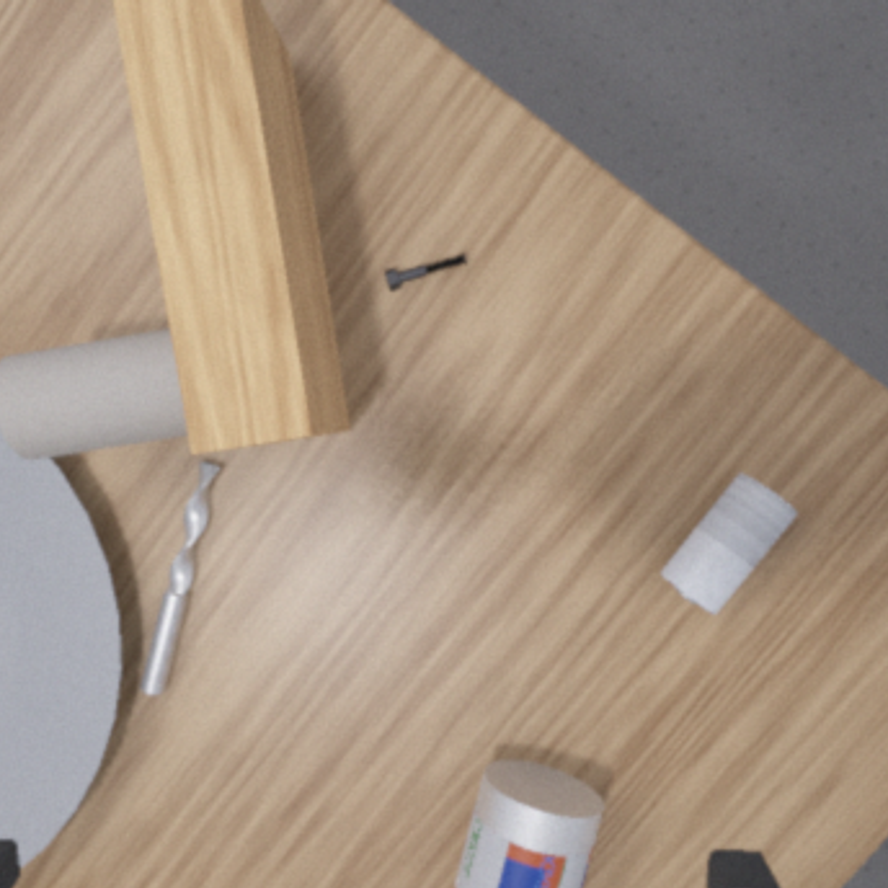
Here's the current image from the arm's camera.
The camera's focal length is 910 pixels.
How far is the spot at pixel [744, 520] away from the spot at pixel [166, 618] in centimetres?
23.3
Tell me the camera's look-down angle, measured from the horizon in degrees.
87
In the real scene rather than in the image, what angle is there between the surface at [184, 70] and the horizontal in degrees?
0
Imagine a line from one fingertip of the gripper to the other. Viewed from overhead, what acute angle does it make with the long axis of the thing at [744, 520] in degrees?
54
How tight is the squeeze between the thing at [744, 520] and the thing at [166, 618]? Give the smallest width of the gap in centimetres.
18.3
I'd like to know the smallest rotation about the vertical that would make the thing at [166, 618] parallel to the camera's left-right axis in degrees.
74
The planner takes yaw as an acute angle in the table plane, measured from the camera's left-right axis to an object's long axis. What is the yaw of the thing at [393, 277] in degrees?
15
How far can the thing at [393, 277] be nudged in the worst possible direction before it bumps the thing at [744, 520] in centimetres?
13.5
